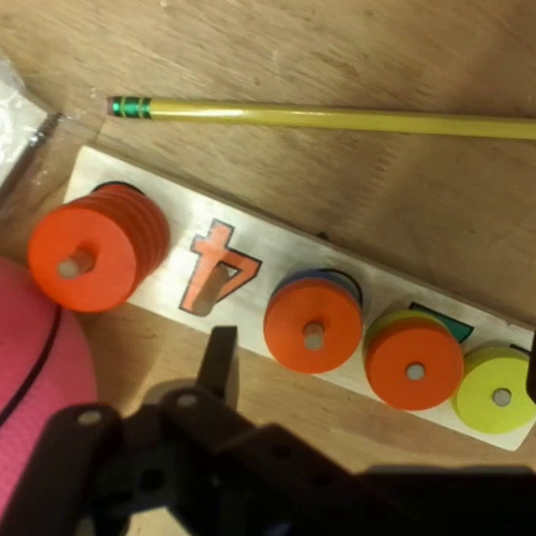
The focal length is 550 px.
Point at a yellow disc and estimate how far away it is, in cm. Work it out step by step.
Pixel: (485, 412)
Edge pixels: (483, 345), (500, 435)
Apparent size = sqrt((500 - 483)^2 + (435 - 345)^2) = 92 px
Real size ≈ 3.8 cm
Depth = focal length * real size / apparent size = 550 * 3.8 / 92 = 22.7 cm
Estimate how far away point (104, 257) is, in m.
0.17
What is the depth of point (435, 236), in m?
0.22
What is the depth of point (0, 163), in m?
0.20
